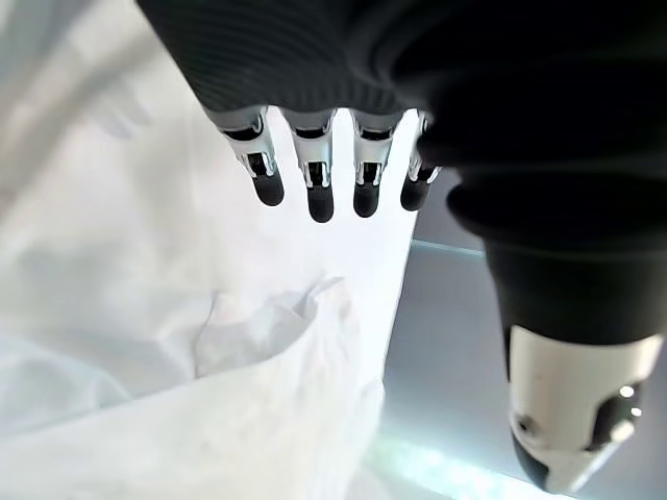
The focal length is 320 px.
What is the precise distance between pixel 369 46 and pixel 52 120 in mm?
148

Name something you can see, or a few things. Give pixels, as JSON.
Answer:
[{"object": "duvet", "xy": [155, 313]}]

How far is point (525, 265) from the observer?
0.061 metres

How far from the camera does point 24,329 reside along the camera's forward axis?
15.4 cm

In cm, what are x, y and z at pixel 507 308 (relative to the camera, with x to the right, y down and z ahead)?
(3.6, 0.9, 7.0)

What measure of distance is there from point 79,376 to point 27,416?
2.5 cm

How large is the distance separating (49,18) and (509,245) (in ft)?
0.572

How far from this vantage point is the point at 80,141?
146 mm

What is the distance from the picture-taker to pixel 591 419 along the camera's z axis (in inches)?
2.70

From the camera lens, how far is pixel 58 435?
0.163 metres

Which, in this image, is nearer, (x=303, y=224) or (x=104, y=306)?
(x=104, y=306)

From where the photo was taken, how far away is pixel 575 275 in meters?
0.057

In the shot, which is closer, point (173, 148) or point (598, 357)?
point (598, 357)

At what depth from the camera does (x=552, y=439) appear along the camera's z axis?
0.244 feet

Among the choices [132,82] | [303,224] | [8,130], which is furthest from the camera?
[303,224]

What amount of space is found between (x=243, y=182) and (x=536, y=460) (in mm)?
230

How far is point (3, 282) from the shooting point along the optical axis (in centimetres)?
14.3

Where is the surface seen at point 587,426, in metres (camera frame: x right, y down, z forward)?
(0.053, 0.034, 0.070)
